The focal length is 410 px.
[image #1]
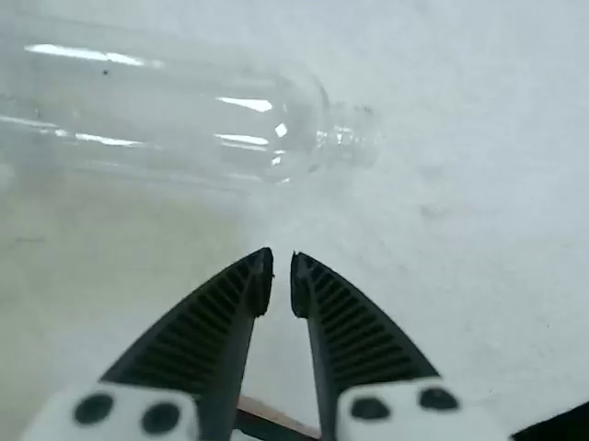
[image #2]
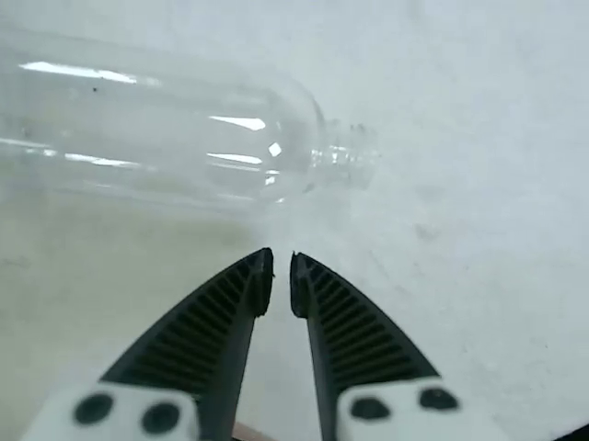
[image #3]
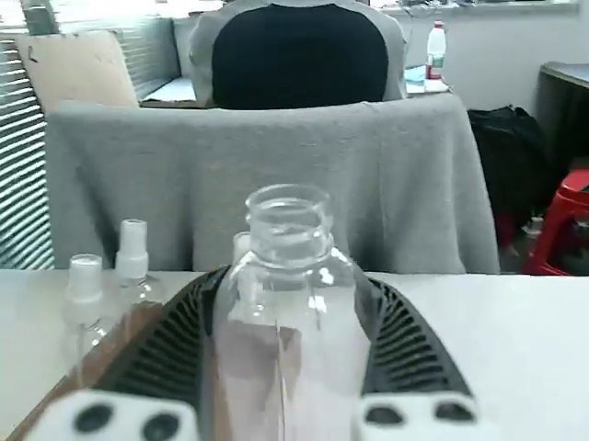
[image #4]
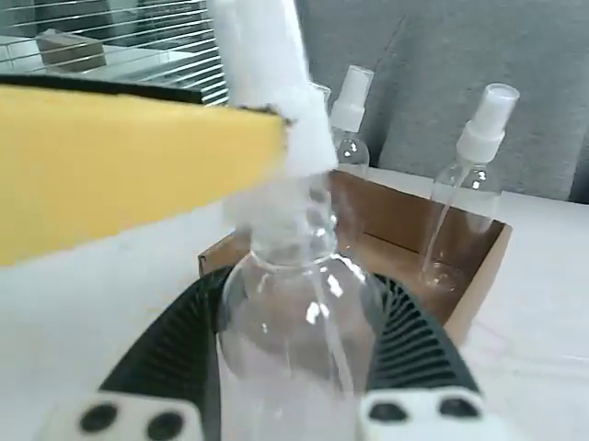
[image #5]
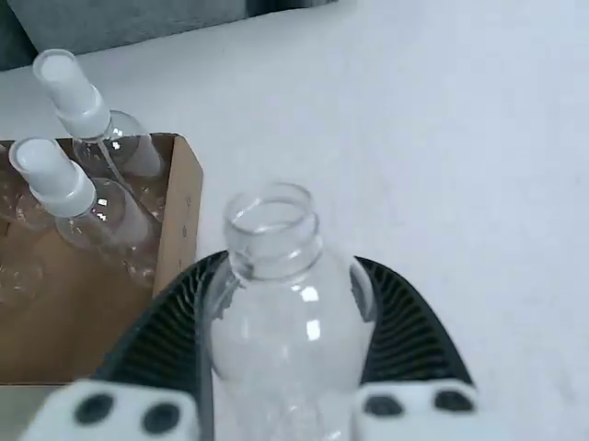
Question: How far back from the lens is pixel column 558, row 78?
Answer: 0.34 metres

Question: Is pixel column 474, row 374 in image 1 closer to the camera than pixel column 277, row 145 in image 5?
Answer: yes

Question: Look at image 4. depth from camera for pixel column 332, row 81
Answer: 0.50 metres

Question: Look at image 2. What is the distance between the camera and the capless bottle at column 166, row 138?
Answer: 0.14 metres

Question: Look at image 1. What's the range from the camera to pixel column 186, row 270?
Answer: 0.17 metres

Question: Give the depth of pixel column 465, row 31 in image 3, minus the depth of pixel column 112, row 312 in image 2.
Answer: 2.19 metres

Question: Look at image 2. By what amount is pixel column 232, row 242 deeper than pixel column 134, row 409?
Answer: 0.08 metres

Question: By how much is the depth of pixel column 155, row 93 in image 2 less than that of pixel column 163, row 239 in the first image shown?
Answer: 0.02 metres

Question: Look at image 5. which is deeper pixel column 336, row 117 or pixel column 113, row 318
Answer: pixel column 336, row 117

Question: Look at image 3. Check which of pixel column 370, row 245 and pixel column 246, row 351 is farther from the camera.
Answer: pixel column 370, row 245

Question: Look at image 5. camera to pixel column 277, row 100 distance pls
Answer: 0.35 metres

